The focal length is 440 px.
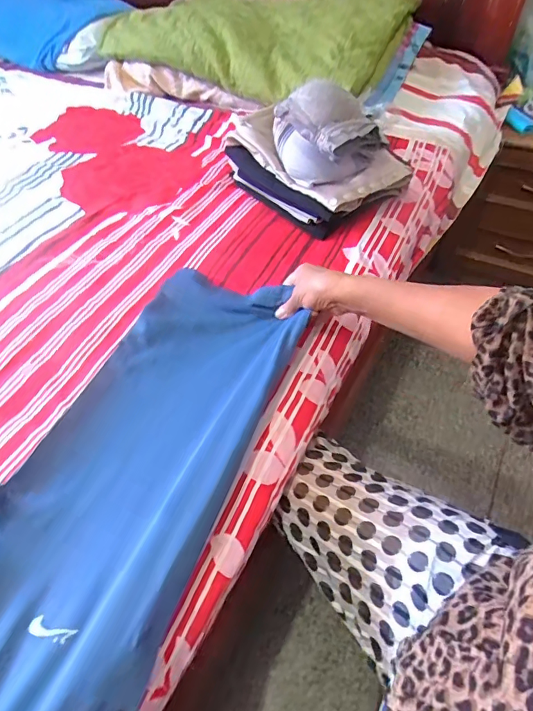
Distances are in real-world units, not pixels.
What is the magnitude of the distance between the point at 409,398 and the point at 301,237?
0.569 metres

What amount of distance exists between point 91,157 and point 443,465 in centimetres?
102.6

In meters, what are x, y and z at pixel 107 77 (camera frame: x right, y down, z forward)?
(-0.401, -0.702, 1.112)

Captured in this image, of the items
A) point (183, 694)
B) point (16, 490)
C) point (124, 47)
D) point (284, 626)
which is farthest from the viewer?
point (124, 47)

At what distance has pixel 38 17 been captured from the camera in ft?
4.280

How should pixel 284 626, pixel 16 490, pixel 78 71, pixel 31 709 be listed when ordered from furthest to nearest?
pixel 78 71 → pixel 284 626 → pixel 16 490 → pixel 31 709

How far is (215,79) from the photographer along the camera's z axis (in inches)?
42.38

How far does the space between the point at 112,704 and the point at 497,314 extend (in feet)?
1.520

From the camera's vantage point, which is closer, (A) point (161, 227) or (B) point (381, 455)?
(A) point (161, 227)

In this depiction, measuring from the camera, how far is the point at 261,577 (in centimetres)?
84.6

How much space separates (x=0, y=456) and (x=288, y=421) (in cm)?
32.6

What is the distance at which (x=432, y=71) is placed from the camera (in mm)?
1119

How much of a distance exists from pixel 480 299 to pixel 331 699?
2.290 ft

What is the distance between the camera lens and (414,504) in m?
0.496

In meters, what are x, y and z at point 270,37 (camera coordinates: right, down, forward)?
(0.010, -0.779, 1.080)

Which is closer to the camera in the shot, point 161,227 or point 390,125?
point 161,227

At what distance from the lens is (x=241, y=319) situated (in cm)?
62.4

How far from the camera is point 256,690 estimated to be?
742mm

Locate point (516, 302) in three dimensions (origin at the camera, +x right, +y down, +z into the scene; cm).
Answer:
(23.5, -5.0, 41.3)

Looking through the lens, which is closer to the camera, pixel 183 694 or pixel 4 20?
pixel 183 694

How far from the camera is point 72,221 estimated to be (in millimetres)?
787

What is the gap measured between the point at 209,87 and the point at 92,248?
2.071ft

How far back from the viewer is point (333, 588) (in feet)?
1.639
